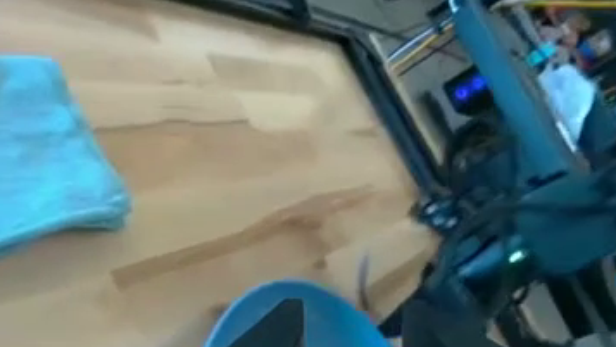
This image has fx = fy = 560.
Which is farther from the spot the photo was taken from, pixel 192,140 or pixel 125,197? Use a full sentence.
Measured from the camera, the farther of pixel 192,140 and pixel 125,197 is pixel 192,140.
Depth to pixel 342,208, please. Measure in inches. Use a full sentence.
The depth of pixel 342,208 is 24.3 inches.
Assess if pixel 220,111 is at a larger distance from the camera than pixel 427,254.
No.
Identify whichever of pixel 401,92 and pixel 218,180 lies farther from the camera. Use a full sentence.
Of pixel 401,92 and pixel 218,180, the one with the larger depth is pixel 401,92.
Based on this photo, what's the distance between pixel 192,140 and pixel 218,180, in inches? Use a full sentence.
Pixel 218,180 lies at a distance from pixel 192,140 of about 1.6 inches.
